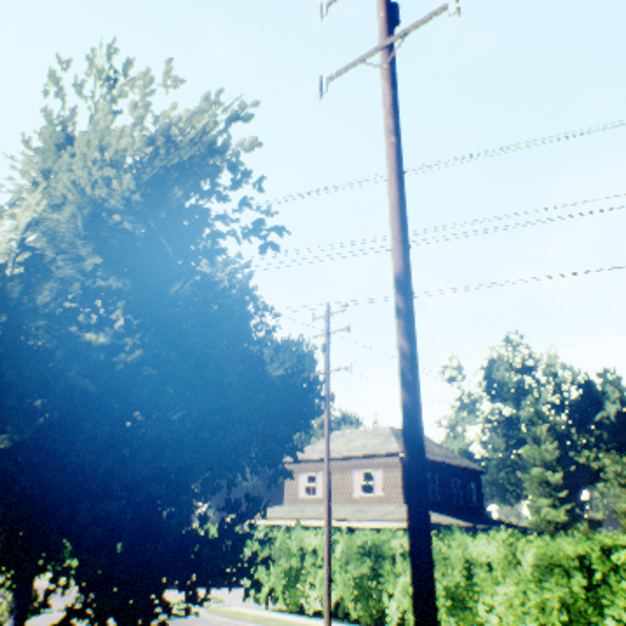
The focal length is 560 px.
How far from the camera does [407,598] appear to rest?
2059 centimetres

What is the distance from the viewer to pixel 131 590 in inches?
165

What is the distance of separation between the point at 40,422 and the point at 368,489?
126 feet

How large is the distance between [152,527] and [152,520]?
0.19 ft

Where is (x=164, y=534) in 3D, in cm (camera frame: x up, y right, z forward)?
(-190, -131, 500)

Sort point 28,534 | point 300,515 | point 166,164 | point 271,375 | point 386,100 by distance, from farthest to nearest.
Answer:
point 271,375 → point 300,515 → point 386,100 → point 166,164 → point 28,534

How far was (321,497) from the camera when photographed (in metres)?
40.3

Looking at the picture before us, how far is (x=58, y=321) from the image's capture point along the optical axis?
13.1 ft

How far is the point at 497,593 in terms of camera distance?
19.2 meters

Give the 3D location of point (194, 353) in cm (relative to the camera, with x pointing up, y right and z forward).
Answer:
(-30, -95, 441)

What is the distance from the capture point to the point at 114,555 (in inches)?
197

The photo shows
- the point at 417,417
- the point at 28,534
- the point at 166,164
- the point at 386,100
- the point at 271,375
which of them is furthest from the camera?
the point at 271,375

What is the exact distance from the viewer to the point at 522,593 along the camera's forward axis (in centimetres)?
1816

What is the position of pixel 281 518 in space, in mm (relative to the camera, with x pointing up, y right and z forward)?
(-13192, -2261, 38066)

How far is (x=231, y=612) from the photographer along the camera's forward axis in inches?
899

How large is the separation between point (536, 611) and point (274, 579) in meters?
10.9

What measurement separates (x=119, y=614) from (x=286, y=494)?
3994cm

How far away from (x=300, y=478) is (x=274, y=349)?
23078mm

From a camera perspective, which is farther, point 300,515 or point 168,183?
point 300,515

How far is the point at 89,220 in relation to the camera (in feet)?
15.1

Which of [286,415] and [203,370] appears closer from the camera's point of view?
[203,370]

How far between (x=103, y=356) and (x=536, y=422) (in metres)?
82.2
